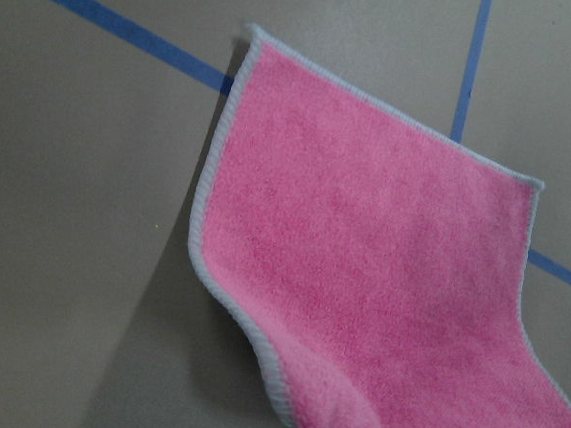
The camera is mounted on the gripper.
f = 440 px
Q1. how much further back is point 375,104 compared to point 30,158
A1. The additional distance from the camera to point 375,104, beyond point 30,158, is 0.085 metres.

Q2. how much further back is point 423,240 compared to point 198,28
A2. The additional distance from the camera to point 423,240, beyond point 198,28, is 0.056 metres.

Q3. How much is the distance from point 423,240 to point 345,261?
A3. Straight-line distance, point 423,240 to point 345,261: 0.060 metres.

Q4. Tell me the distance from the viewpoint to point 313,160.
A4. The camera is separated from point 313,160 by 0.247 metres.

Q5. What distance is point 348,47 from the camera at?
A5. In camera coordinates, point 348,47 has a depth of 0.265 metres.

